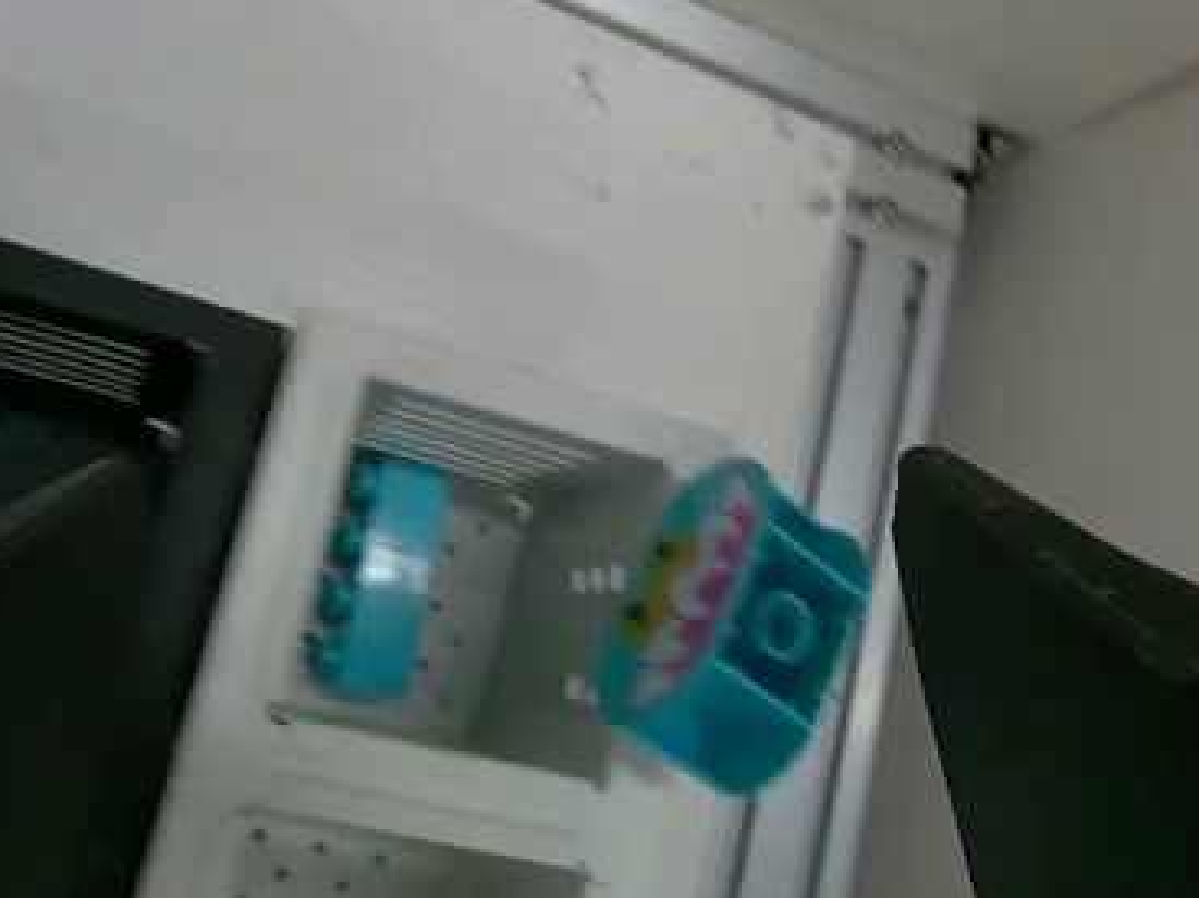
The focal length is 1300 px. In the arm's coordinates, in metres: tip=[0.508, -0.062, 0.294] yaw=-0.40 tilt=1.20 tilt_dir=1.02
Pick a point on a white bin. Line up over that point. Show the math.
White bin: at (530, 400)
Where the gripper would land: (315, 586)
Offset right in the picture ≈ 0.047 m
Offset up in the picture ≈ 0.044 m
Picture right, in the arm's axes = (cos(yaw), sin(yaw)) = (cos(-0.40), sin(-0.40)) = (0.921, -0.389)
Picture up, in the arm's axes = (-sin(yaw), cos(yaw)) = (0.389, 0.921)
Move = offset right · picture right + offset up · picture up = 0.047 · (0.921, -0.389) + 0.044 · (0.389, 0.921) = (0.060, 0.022) m
Target = tip + move = (0.508, -0.062) + (0.060, 0.022) = (0.568, -0.040) m
Length of the move = √(0.060² + 0.022²) = 0.064 m
Lined up already (within 0.02 m)? 0.064 ≥ 0.02, so no
